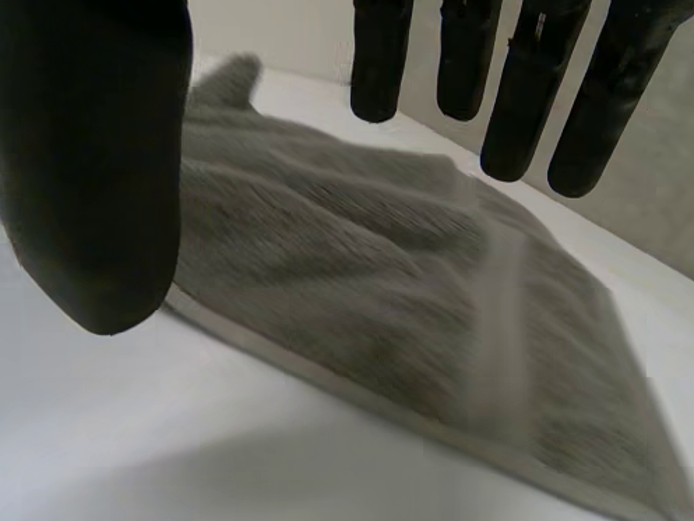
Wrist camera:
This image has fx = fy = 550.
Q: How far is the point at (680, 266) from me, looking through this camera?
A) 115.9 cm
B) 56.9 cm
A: B) 56.9 cm
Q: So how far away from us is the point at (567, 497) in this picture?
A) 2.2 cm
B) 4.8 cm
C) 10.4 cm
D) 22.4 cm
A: D) 22.4 cm
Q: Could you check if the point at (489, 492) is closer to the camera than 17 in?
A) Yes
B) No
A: A) Yes
